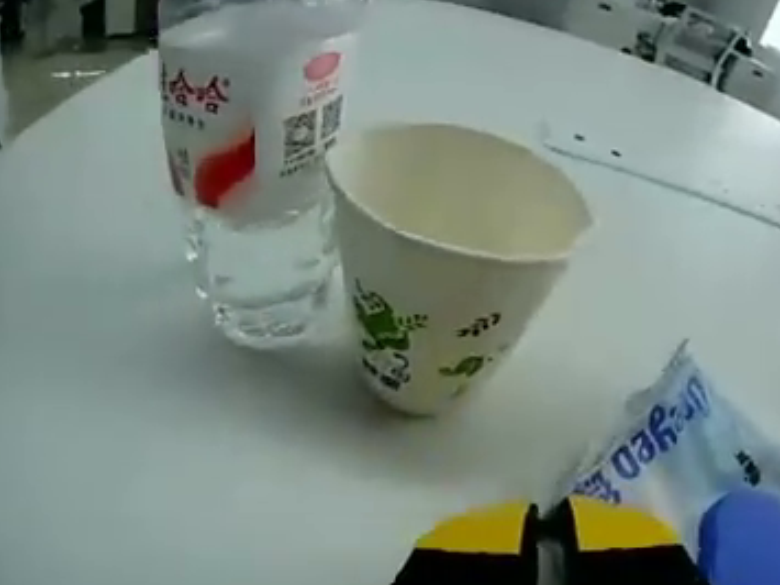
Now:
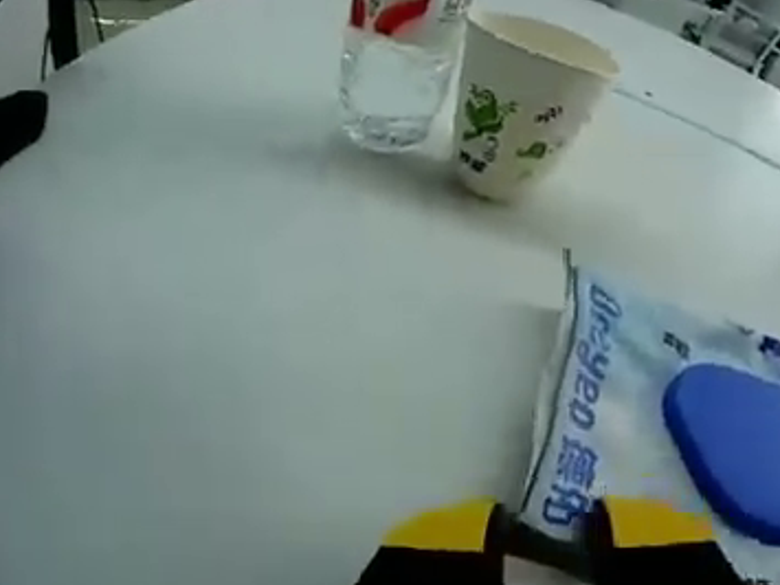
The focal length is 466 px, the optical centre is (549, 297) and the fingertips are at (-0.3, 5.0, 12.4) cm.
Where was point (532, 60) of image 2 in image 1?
[438, 256]
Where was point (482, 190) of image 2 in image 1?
[403, 405]
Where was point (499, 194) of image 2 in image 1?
[429, 408]
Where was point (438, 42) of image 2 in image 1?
[296, 201]
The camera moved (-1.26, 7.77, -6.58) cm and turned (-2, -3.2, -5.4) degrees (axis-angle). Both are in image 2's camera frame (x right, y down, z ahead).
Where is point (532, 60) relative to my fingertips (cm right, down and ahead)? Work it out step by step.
Match in image 1: (438, 256)
Lens distortion: too large to triangulate
Estimated depth ≈ 16.5 cm
Right of the camera ≈ -0.7 cm
Down from the camera ≈ -9.3 cm
From the fingertips = (right, down, depth) - fingertips = (-0.7, -9.3, 16.5) - (-0.3, 5.0, 12.4) = (-0.4, -14.3, 4.1) cm
Would the fingertips close on that exact spot? no
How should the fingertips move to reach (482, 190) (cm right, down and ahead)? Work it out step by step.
Match in image 1: (403, 405)
Lens distortion: small
Corrected for the turn = (403, 405) rotated by (2, 3.2, 5.4) degrees = (424, 374)
Shift in y = 374 - 190 = 184 px
Pixels from centre = 374 - 297 = 77 px
Depth = (focal length * move down - pixels from centre * move ahead) / shift = (466 * 7.77 - 77 * (-6.58)) / 184 = (3620.82 - (-506.66)) / 184 = 4127.48 / 184 = 22.4 cm
Right of the camera ≈ -3.3 cm
Down from the camera ≈ -5.3 cm
From the fingertips = (right, down, depth) - fingertips = (-3.3, -5.3, 22.4) - (-0.3, 5.0, 12.4) = (-3.0, -10.3, 10.0) cm
Would the fingertips close on that exact spot? no
